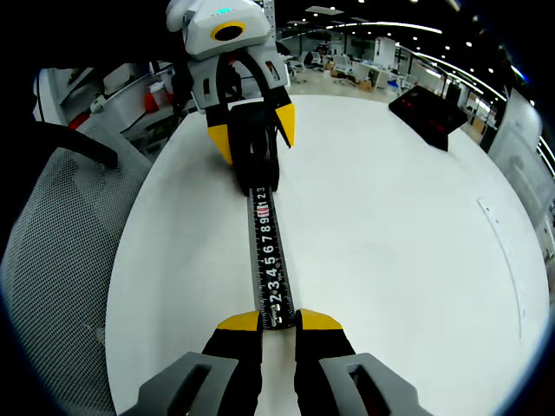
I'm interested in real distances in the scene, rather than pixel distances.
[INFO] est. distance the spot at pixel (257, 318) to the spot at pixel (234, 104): 0.52 m.
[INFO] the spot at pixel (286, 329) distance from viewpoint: 0.12 m.
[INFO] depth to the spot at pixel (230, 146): 0.17 m.
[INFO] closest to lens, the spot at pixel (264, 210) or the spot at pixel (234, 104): The spot at pixel (264, 210).
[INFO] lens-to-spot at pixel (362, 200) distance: 0.18 m.
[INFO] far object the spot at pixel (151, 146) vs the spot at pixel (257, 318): The spot at pixel (151, 146).
